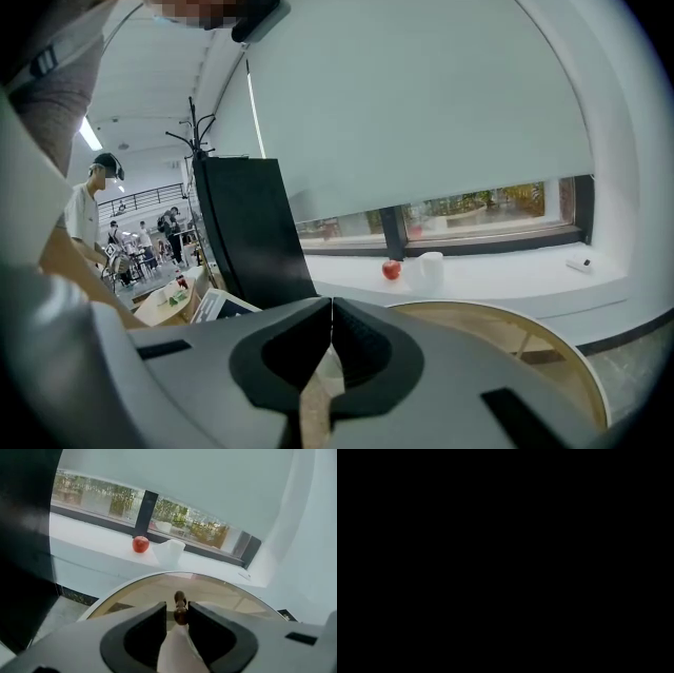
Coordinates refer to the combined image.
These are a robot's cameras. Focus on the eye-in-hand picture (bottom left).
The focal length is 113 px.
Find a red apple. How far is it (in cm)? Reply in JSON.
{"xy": [140, 543], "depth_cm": 50.5}
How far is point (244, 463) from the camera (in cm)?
52.7
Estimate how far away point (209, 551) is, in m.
0.828
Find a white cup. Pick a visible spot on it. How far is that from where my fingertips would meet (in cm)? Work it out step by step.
Where the fingertips would meet: pixel (185, 599), depth: about 11.0 cm
White cup: pixel (171, 550), depth: about 53.6 cm
Ahead = object depth - fingertip depth = 53.6 - 11.0 = 42.6 cm
Right of the fingertips: about -4.1 cm
Down from the fingertips: about -3.8 cm
Distance = sqrt(ahead^2 + right^2 + down^2) = sqrt(42.6^2 + (-4.1)^2 + (-3.8)^2) = 43.0 cm
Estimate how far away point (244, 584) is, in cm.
62.9
